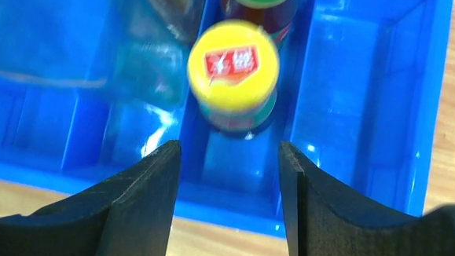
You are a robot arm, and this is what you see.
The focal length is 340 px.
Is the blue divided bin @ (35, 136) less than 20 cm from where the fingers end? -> no
